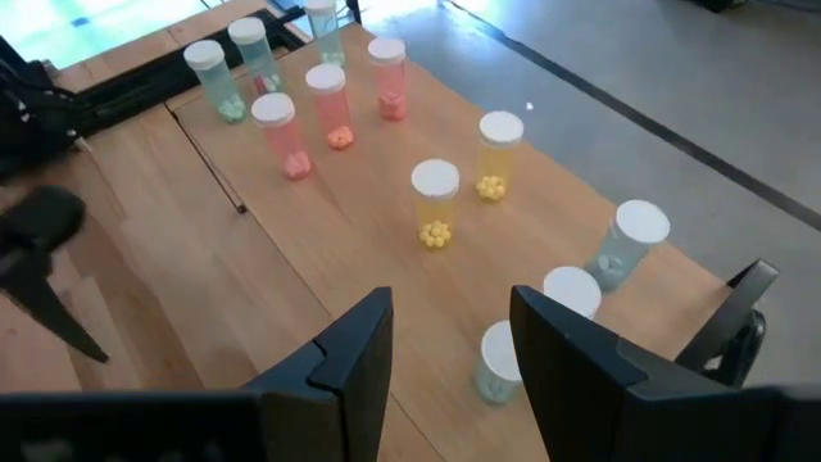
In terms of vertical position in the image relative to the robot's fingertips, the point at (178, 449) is further down.
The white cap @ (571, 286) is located 10 centimetres from the end effector's fingertips.
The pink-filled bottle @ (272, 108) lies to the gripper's left.
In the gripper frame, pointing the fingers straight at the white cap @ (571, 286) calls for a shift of 6 centimetres to the right and 3 centimetres down.
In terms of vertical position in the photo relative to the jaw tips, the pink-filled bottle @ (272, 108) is further up.
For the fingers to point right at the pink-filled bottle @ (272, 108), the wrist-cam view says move up.
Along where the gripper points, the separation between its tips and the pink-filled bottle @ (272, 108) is 18 centimetres.
